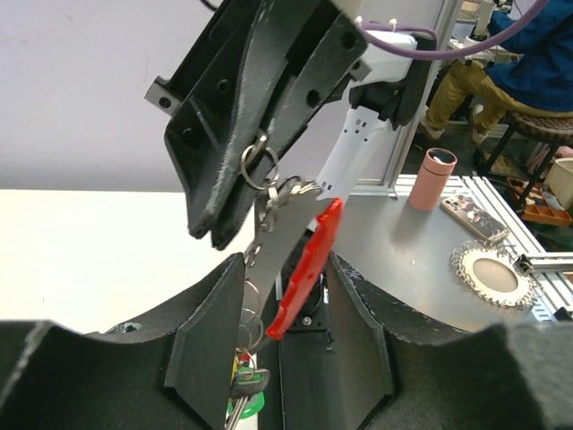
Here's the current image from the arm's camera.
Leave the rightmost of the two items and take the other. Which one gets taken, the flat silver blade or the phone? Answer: the flat silver blade
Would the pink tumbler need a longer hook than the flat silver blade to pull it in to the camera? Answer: yes
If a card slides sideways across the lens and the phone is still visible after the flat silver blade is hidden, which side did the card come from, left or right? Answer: left
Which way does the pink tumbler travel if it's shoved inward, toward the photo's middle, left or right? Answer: left
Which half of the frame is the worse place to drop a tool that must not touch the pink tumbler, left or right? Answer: right
